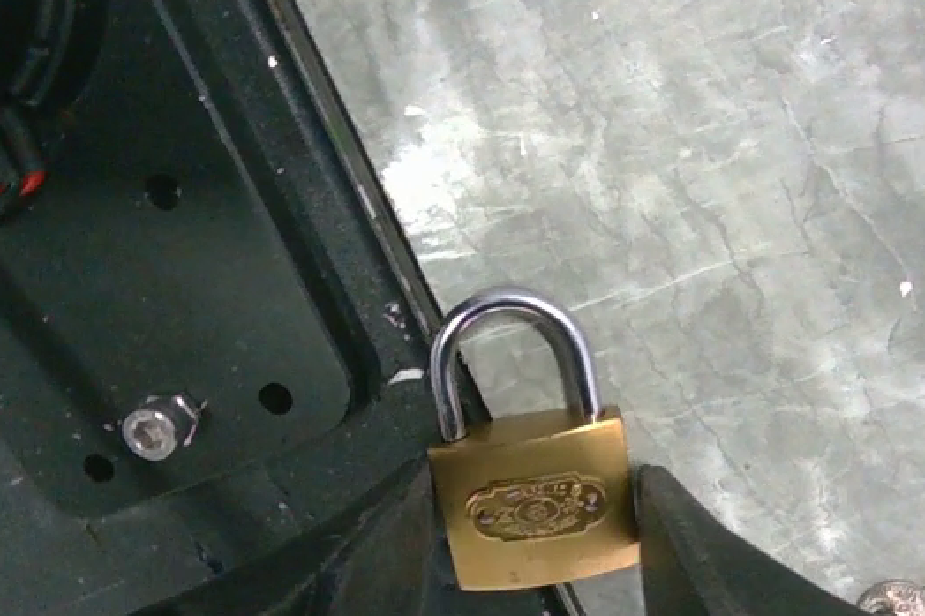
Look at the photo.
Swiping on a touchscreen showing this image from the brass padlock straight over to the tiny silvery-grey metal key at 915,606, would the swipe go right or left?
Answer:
right
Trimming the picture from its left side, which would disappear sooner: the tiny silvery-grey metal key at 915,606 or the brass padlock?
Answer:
the brass padlock
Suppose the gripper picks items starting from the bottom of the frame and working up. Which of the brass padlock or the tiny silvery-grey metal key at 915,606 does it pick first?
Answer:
the tiny silvery-grey metal key
